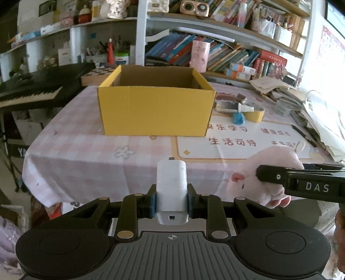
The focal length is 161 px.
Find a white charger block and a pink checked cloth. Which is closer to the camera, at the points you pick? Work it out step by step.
White charger block: pixel (171, 189), depth ≈ 11.8 cm
Pink checked cloth: pixel (86, 151), depth ≈ 30.0 cm
Comparison: 11.8 < 30.0
Closer to the camera: white charger block
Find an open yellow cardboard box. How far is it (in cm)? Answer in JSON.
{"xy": [155, 107], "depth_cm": 31.2}
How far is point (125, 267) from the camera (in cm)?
4.1
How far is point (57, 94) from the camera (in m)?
0.485
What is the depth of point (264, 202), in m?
0.157
